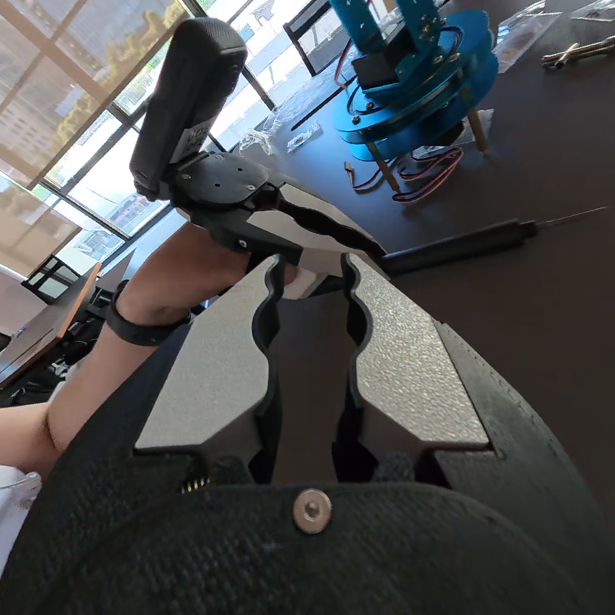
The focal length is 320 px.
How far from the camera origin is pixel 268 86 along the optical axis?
310.9 cm

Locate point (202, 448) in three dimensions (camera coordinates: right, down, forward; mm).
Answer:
(-20, 27, 66)

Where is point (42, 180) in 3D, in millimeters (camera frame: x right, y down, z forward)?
(-2854, -1402, 3519)

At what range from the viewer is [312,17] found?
191.7cm

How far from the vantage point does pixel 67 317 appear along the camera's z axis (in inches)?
84.85

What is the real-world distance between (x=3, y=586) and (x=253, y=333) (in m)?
0.060

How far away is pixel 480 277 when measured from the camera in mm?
190

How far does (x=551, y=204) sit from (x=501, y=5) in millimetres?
322

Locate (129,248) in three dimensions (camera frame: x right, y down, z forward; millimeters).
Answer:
(-2228, -778, 4136)

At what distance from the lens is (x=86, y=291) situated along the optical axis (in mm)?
2362

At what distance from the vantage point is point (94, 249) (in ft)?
13.843

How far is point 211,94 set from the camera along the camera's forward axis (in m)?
0.177

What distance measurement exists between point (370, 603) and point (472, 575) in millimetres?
14

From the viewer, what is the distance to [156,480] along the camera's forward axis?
6.1 cm

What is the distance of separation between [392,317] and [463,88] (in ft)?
0.636

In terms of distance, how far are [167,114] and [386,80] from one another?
5.88 inches

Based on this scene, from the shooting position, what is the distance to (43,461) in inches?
11.88
